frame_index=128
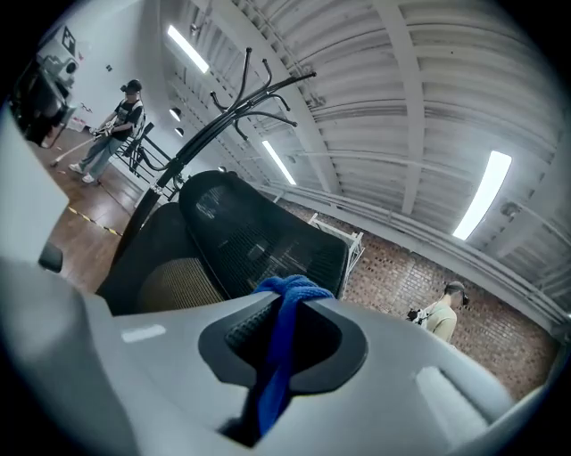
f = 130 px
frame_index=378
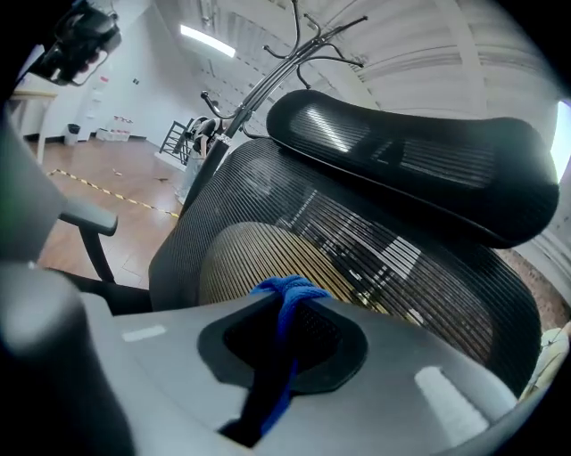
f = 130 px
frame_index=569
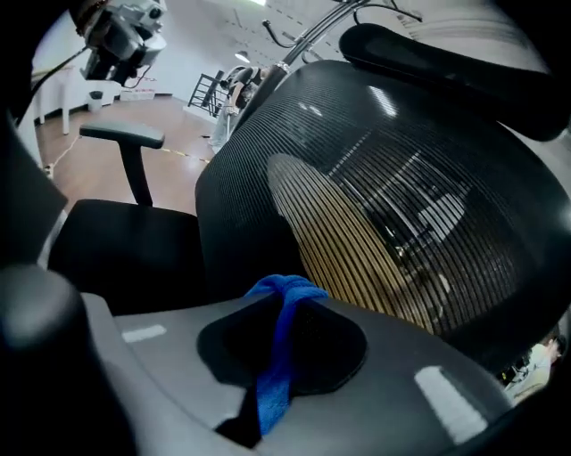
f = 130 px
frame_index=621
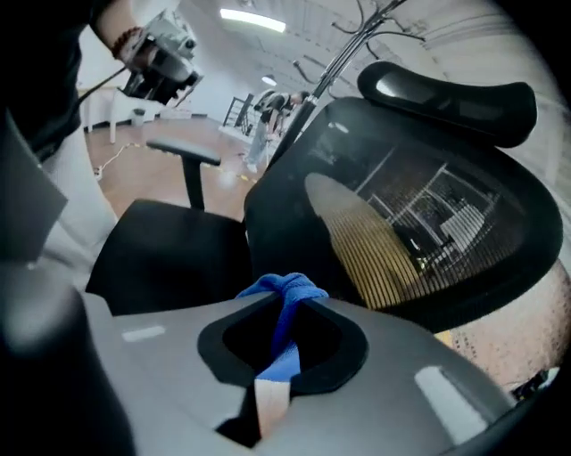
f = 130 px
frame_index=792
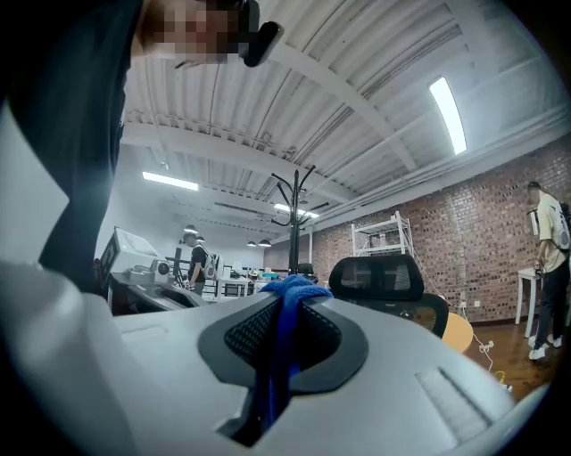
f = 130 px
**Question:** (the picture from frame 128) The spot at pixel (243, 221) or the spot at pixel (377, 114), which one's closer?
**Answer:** the spot at pixel (243, 221)

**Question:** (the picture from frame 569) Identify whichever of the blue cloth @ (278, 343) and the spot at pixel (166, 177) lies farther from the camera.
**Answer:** the spot at pixel (166, 177)

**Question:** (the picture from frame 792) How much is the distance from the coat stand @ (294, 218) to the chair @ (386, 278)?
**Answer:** roughly 0.53 meters

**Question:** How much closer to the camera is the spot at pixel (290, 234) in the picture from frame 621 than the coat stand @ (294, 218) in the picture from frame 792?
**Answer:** 0.49 meters

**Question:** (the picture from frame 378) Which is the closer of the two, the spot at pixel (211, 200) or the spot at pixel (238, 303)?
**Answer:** the spot at pixel (238, 303)

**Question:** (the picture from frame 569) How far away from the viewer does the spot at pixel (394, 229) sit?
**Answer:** roughly 0.09 meters

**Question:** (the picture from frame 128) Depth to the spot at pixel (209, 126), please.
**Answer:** roughly 0.37 meters

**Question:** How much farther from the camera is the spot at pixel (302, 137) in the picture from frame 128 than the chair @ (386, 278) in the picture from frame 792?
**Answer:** 1.61 meters

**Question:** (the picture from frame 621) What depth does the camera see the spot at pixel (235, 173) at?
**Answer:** roughly 1.76 meters

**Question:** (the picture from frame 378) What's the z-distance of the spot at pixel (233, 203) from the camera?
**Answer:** roughly 0.22 meters

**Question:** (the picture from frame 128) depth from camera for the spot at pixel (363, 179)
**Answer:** roughly 2.30 meters

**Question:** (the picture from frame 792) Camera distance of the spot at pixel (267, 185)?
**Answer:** roughly 3.26 meters

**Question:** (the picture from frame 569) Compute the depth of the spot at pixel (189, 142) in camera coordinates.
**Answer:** roughly 1.49 meters

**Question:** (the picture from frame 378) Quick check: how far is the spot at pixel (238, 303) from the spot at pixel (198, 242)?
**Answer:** roughly 0.20 meters

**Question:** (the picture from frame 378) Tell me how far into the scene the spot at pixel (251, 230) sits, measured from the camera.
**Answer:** roughly 0.18 meters

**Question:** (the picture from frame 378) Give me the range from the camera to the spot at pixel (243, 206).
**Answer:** roughly 0.20 meters

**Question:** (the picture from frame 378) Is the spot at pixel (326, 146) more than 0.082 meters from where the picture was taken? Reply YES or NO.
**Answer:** YES

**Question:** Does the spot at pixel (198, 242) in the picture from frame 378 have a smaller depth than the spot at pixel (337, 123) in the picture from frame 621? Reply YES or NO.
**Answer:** YES

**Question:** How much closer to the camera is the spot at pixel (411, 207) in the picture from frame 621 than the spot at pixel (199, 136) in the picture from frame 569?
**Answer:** 1.60 meters

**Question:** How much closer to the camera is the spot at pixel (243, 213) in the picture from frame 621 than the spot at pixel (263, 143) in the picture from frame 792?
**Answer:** 0.74 meters

